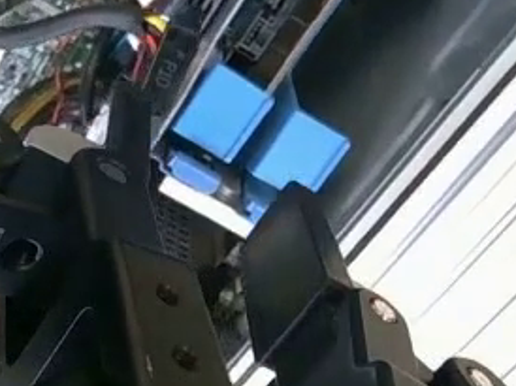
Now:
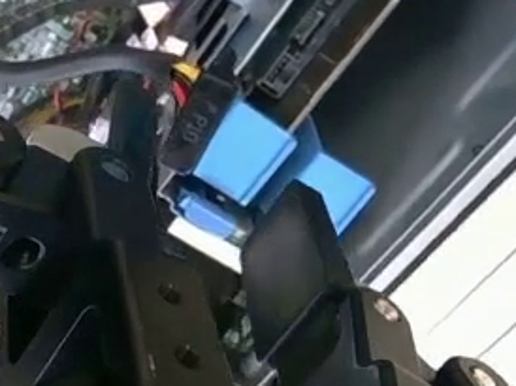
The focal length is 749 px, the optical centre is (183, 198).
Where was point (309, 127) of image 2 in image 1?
[287, 86]
